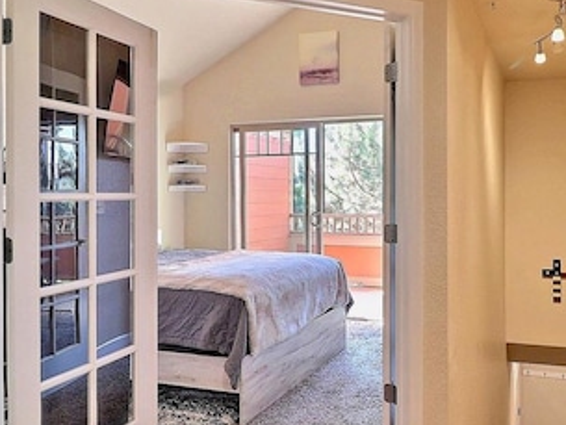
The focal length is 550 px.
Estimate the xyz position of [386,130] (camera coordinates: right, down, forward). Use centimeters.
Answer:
(47, -36, 240)

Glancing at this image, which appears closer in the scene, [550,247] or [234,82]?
[550,247]

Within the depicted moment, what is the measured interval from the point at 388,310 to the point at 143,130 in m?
1.37

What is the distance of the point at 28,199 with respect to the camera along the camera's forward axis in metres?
2.02

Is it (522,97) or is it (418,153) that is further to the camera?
(522,97)

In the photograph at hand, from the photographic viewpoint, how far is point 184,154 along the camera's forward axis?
710 centimetres

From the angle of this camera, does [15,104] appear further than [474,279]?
No

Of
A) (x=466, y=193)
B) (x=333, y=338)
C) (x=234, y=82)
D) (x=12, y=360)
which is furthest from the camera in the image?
(x=234, y=82)

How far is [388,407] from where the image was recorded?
2392 mm

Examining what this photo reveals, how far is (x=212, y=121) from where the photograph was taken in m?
7.01

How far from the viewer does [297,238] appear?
672 cm

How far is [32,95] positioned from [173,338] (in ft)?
5.59

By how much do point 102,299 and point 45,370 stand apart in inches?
14.0

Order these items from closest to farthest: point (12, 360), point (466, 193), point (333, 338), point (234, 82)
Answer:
point (12, 360) < point (466, 193) < point (333, 338) < point (234, 82)

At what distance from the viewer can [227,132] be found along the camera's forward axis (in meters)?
6.92

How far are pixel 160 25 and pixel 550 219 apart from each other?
4301 mm

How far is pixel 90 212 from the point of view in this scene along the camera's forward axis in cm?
234

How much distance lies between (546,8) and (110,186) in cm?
269

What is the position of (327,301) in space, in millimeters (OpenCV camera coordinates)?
(366, 697, 4263)

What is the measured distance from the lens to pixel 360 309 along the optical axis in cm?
657

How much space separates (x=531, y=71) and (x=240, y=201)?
364 centimetres

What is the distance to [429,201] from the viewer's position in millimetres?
2310

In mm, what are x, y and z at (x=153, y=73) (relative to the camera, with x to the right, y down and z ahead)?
(-583, -643, 2687)
